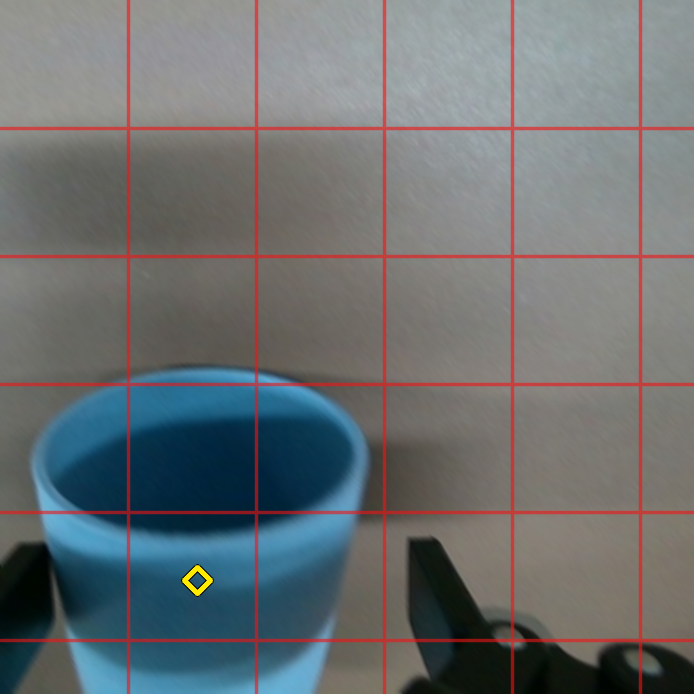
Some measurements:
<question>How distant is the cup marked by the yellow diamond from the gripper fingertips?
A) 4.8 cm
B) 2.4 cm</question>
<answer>A</answer>
